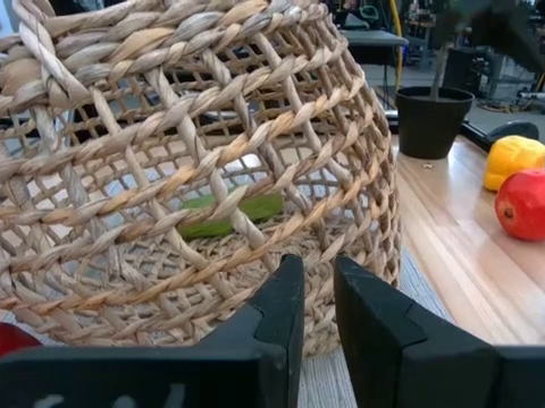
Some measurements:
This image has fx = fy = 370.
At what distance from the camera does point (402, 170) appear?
0.546 m.
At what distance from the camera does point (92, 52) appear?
0.121 m.
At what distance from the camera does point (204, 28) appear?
0.127 m.
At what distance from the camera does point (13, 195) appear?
0.130 m.
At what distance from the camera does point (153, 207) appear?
0.122 m.
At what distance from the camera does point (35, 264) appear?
0.135 m.
